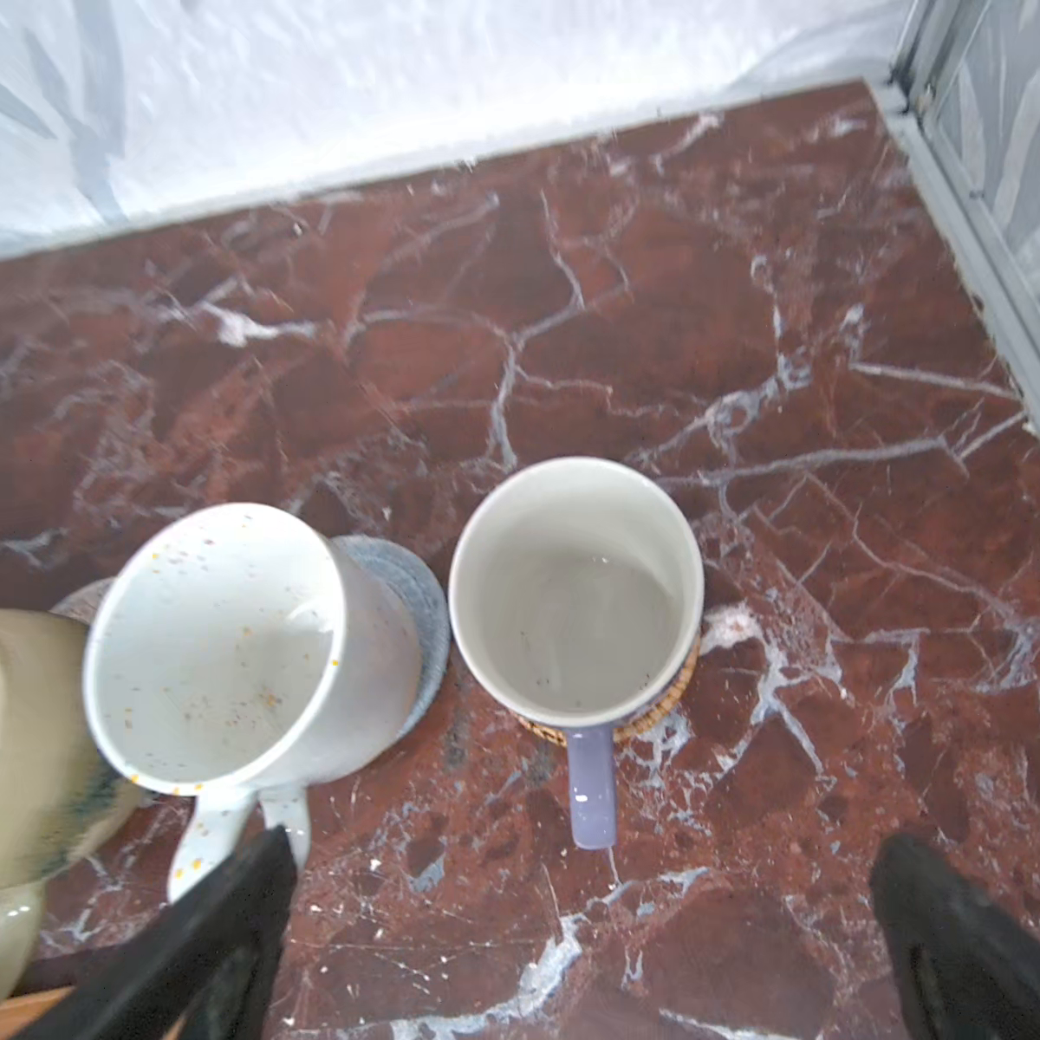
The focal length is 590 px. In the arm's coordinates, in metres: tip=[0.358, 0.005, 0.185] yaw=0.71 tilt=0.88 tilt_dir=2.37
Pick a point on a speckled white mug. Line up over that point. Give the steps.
Speckled white mug: at (252, 662)
Spot straight below the gripper: (604, 825)
Error right in the image ≈ -0.164 m
Error up in the image ≈ 0.063 m
Image right, in the arm's axes = (cos(yaw), sin(yaw)) = (cos(0.71), sin(0.71)) = (0.758, 0.652)
Image up, in the arm's axes = (-sin(yaw), cos(yaw)) = (-0.652, 0.758)
Move = error right · image right + error up · image up = -0.164 · (0.758, 0.652) + 0.063 · (-0.652, 0.758) = (-0.165, -0.059) m
New position = tip + move = (0.358, 0.005) + (-0.165, -0.059) = (0.193, -0.054) m
Distance to move = √((-0.165)² + (-0.059)²) = 0.175 m
Lined up to begin with (within 0.02 m)? 0.175 ≥ 0.02, so no
